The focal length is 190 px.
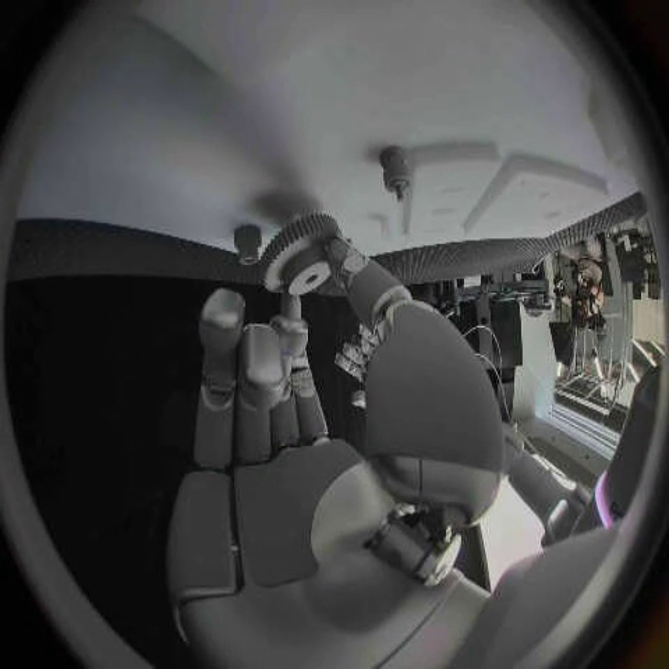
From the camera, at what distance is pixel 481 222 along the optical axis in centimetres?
13.8

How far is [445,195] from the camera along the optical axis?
0.095m

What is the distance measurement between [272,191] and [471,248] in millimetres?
287

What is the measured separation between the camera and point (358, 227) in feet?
0.517

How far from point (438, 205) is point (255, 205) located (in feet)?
0.408

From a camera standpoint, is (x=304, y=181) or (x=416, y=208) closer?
(x=304, y=181)

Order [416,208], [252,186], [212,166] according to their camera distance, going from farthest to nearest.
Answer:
1. [416,208]
2. [252,186]
3. [212,166]

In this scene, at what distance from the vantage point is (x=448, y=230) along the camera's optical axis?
0.158 meters

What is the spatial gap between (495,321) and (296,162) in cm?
117.2

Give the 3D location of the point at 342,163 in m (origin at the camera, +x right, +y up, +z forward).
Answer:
(0.007, 0.070, 0.081)

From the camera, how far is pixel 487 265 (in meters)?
0.336

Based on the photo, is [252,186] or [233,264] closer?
[252,186]

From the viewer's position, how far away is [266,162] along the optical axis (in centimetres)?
7.2

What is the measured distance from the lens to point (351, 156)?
7.7cm

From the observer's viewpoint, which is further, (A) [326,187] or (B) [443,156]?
(A) [326,187]

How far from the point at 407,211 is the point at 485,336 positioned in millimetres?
1027

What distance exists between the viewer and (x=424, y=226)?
14.3 centimetres

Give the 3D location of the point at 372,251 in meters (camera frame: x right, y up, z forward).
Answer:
(0.056, 0.084, 0.226)

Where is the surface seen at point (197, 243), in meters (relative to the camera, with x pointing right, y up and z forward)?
(-0.113, 0.062, 0.129)

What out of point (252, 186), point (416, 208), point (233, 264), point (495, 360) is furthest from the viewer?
point (495, 360)

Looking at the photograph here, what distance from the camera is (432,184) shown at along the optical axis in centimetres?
8.5

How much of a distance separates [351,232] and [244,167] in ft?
0.375

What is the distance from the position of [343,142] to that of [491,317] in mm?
1151
